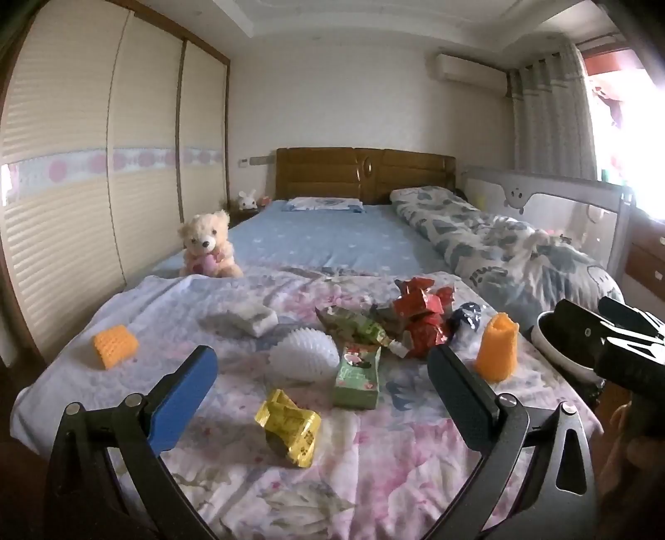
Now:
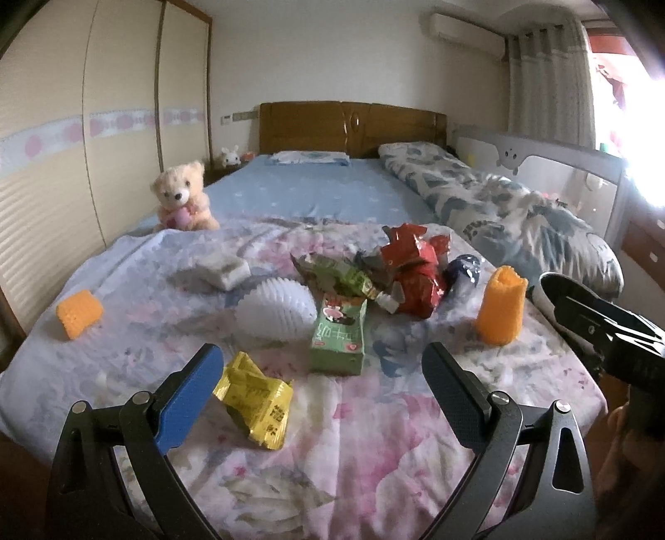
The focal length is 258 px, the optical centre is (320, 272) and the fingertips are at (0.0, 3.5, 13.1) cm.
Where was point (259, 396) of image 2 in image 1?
[295, 423]
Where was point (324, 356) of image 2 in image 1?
[346, 393]
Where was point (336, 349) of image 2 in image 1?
[355, 387]
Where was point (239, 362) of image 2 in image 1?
[277, 397]
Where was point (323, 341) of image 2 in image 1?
[345, 381]
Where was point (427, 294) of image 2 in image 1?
[432, 341]
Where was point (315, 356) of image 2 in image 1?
[338, 393]
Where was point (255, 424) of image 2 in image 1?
[293, 444]
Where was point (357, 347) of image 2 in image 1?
[373, 386]
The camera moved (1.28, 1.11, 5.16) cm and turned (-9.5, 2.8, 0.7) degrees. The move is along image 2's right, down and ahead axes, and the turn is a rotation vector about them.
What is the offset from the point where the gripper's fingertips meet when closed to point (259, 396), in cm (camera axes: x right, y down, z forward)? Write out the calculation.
Match in image 1: (295, 423)
Lens distortion: too large to triangulate
Estimated depth ≈ 16.0 cm
Right of the camera ≈ -4.2 cm
Down from the camera ≈ 8.6 cm
From the fingertips = (right, down, depth) − fingertips = (-4.2, 8.6, 16.0) − (0.0, 3.5, 13.1) = (-4.2, 5.1, 2.9) cm
If I closed now, would that point be between the fingertips? no
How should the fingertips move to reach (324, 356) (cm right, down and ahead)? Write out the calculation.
Match in image 1: (346, 393)
Lens distortion: too large to triangulate
Estimated depth ≈ 21.8 cm
Right of the camera ≈ 0.4 cm
Down from the camera ≈ 7.4 cm
From the fingertips = (right, down, depth) − fingertips = (0.4, 7.4, 21.8) − (0.0, 3.5, 13.1) = (0.4, 3.9, 8.7) cm
If I closed now, would that point be between the fingertips? no
